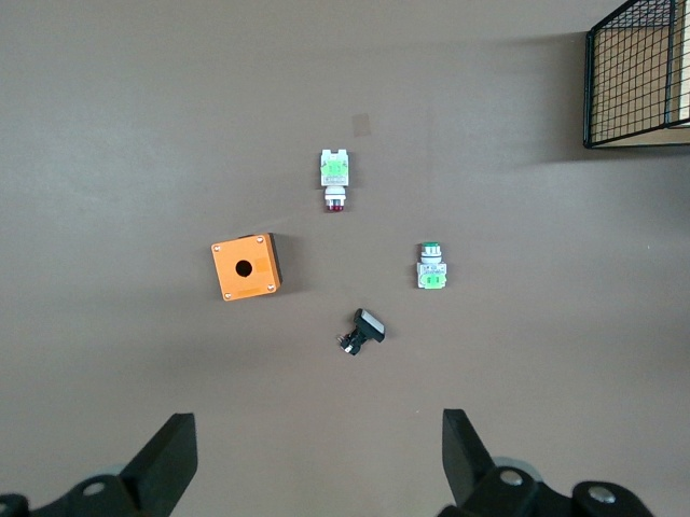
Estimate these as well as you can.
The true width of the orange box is 8.0 centimetres.
